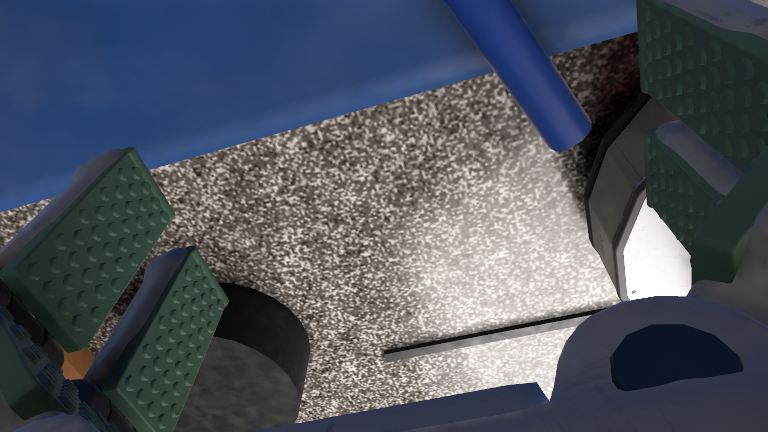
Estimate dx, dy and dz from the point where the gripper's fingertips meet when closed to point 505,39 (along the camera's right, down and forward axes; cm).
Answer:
(3.3, -4.2, 3.1)

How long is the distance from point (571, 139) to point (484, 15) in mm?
51

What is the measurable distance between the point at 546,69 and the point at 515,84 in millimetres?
10

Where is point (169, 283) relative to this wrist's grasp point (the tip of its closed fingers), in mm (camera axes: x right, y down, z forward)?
(-54, 26, 0)

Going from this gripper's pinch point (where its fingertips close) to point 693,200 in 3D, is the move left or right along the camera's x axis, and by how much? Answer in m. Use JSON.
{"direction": "right", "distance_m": 0.057}

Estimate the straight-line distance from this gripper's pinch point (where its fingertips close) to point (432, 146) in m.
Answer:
1.018

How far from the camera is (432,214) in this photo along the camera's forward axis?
122.6 cm

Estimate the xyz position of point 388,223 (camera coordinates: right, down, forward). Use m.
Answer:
(0.010, 0.017, 1.244)

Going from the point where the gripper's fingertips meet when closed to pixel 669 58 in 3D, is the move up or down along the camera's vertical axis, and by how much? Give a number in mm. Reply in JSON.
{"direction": "up", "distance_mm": 19}

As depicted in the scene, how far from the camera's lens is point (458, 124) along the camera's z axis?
3.620 ft

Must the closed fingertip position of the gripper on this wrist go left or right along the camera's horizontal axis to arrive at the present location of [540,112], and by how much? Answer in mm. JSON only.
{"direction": "right", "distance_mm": 47}

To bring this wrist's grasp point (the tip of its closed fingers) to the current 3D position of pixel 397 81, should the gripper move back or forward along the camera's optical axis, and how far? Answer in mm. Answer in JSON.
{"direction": "forward", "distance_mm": 57}

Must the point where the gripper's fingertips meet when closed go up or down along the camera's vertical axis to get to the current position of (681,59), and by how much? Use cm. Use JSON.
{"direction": "up", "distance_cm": 1.7}

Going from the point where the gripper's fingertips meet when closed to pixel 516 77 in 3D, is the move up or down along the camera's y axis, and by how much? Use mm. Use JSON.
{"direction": "up", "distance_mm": 33}

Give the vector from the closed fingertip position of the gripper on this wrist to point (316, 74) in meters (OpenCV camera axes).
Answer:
(-0.026, -0.038, 0.055)

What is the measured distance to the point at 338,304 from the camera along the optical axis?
1.388 meters

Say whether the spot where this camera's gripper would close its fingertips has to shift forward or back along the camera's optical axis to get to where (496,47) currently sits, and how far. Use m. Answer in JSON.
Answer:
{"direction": "forward", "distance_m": 0.033}

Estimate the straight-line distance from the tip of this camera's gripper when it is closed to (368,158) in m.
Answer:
1.031

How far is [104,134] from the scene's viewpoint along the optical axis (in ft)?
0.653
